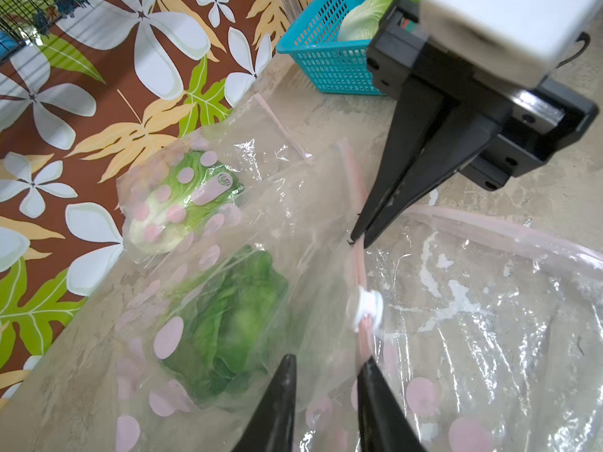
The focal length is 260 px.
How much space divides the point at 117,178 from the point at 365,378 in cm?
57.7

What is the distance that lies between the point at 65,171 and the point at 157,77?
239mm

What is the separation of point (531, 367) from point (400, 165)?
8.07 inches

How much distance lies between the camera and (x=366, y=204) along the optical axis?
0.136 metres

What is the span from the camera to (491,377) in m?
0.204

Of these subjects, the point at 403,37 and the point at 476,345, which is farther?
the point at 476,345

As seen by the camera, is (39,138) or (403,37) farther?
(39,138)

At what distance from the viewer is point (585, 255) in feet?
0.683

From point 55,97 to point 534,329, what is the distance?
0.709 m

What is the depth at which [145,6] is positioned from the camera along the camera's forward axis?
524mm

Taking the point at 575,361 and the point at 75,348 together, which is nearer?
the point at 575,361

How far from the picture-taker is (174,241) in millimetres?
427

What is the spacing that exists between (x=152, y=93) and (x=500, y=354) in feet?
2.262

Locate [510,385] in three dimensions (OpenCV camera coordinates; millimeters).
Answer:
(169, 120, 196)

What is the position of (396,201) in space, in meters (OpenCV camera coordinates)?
(0.049, -0.012, 0.128)

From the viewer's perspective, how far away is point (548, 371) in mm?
188

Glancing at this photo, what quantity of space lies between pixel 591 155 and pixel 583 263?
120 millimetres

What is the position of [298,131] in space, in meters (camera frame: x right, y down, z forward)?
(-0.002, -0.166, 0.491)

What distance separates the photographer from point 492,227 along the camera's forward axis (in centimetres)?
25.5

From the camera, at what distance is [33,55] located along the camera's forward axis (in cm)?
44.0

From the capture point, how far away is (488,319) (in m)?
0.222

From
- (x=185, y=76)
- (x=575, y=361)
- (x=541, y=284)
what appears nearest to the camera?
(x=575, y=361)

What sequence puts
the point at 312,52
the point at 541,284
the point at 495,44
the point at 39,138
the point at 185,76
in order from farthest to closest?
the point at 185,76
the point at 39,138
the point at 312,52
the point at 541,284
the point at 495,44
